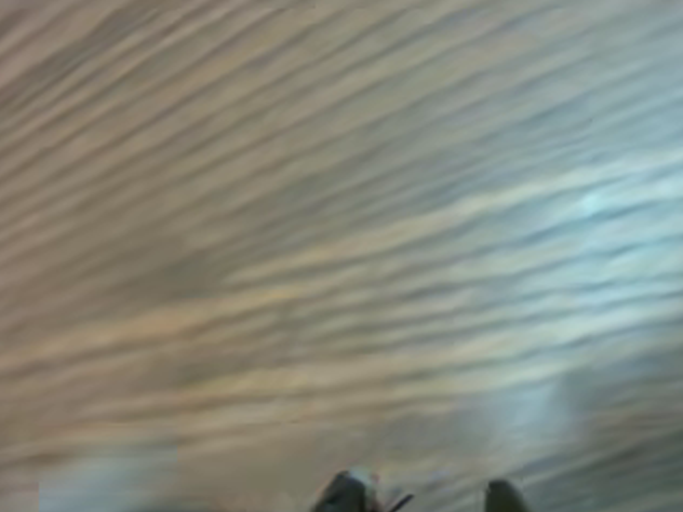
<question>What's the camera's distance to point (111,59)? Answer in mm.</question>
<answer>Approx. 254 mm.</answer>
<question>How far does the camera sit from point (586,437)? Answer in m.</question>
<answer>Approx. 0.174 m.</answer>
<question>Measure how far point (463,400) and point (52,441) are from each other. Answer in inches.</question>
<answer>Approx. 5.8 in.</answer>
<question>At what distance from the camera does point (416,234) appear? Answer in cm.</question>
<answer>Approx. 19.9 cm.</answer>
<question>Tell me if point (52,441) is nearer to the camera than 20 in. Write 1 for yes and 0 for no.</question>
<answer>1</answer>
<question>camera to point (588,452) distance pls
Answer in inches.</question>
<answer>Approx. 6.8 in.</answer>
